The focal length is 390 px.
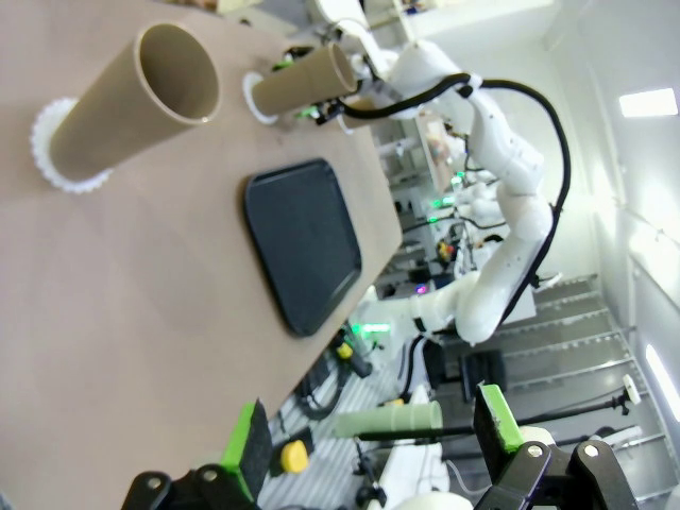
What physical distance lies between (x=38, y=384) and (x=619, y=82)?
163.37 inches

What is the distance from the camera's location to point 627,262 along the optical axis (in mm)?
3380

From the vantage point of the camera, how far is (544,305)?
4188 mm

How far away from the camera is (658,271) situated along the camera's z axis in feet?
8.99

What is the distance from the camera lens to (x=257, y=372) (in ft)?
1.58

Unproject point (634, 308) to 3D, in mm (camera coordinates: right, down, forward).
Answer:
(3235, 523, 3335)

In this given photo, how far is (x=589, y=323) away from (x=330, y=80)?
446.1 centimetres

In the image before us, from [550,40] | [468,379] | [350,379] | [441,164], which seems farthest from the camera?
[550,40]

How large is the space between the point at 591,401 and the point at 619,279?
149.2cm

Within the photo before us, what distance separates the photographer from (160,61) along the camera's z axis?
0.26 metres

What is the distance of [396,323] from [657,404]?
11.713ft

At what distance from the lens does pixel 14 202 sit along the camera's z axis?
0.23 meters

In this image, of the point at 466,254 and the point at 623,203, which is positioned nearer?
the point at 466,254

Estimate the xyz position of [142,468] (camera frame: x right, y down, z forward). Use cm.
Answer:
(-18.6, 19.6, 29.5)

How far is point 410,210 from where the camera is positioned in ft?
8.58

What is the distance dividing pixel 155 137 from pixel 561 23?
15.827ft

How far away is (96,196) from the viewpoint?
31.4 cm

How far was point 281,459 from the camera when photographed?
0.67 metres

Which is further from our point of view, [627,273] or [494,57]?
[494,57]

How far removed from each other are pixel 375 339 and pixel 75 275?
883mm

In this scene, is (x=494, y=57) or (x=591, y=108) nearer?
(x=591, y=108)

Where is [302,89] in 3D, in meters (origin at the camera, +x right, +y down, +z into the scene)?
(-0.059, -0.270, 0.569)

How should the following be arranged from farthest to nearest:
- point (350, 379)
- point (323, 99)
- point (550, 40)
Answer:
1. point (550, 40)
2. point (350, 379)
3. point (323, 99)
